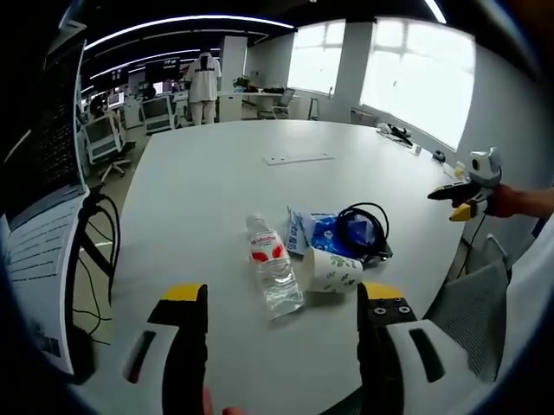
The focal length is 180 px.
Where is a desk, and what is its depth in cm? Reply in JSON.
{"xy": [217, 177], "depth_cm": 47.8}
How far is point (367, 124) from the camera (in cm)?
227.2
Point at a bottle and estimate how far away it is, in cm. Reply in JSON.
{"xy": [271, 271], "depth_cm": 23.1}
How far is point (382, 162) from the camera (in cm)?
76.2
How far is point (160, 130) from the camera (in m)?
1.969
